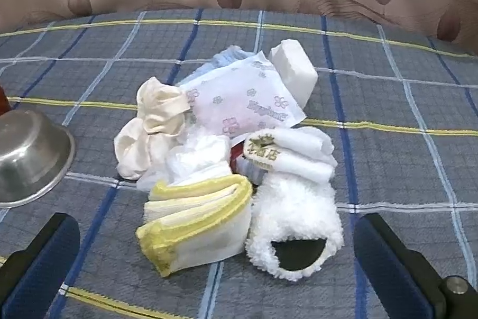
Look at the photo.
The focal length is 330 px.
Q1. Any idea how wide the yellow-trimmed cloth is? Round it.
A1. 7 cm.

Q2. How far into the scene is the yellow-trimmed cloth, counting from the camera? Round it.
A2. 17 cm.

